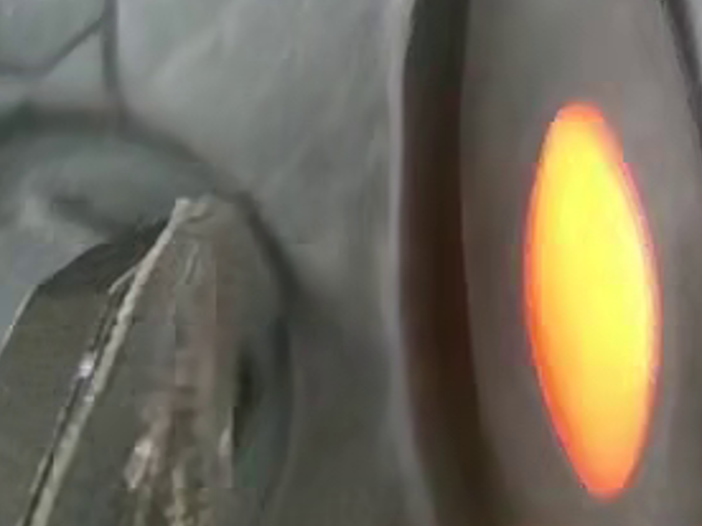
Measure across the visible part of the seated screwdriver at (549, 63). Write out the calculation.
Actual size ≈ 2.1 cm
Opposite edges: (466, 68), (677, 57)
Size in pixels = sqrt((677 - 466)^2 + (68 - 57)^2) = 211 px
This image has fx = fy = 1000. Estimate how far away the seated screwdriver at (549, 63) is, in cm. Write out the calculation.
Depth = focal length * actual size / size in pixels = 1000 * 2.1 / 211 = 10.0 cm
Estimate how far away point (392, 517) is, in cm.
9.3
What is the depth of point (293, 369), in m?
0.10
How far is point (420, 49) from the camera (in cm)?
10.2
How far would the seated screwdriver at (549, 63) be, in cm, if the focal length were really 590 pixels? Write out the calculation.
Depth = focal length * actual size / size in pixels = 590 * 2.1 / 211 = 5.9 cm
